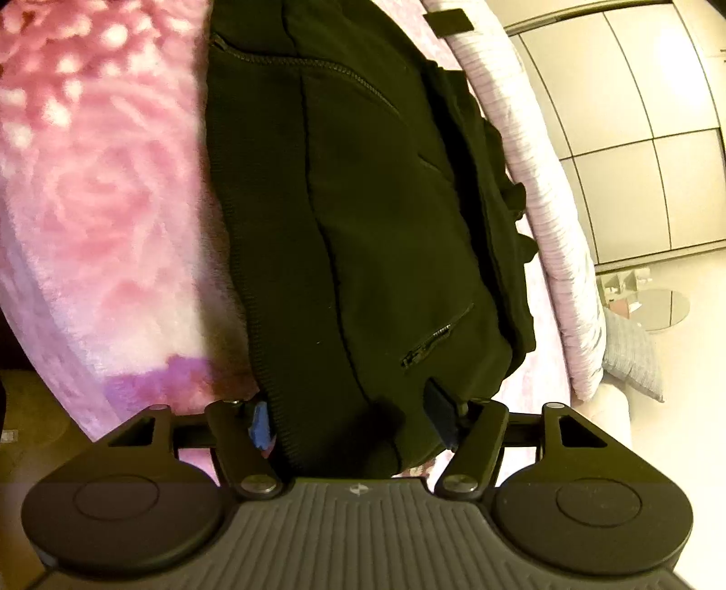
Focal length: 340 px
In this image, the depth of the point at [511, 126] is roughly 70.5 cm.
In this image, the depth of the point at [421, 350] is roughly 21.7 cm.
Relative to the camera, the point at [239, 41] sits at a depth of 12.9 cm.
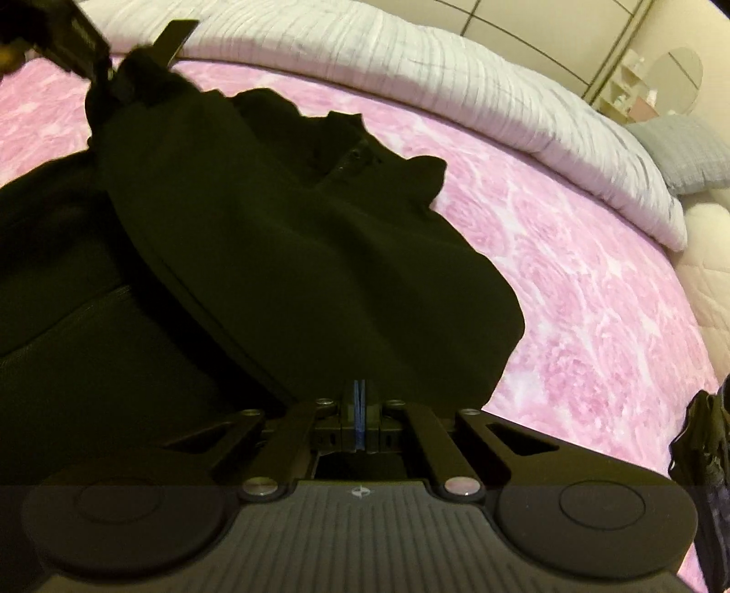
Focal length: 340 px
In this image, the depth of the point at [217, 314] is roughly 20.3 cm.
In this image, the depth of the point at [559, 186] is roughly 60.4 cm.
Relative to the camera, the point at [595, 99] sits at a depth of 126.8 cm.
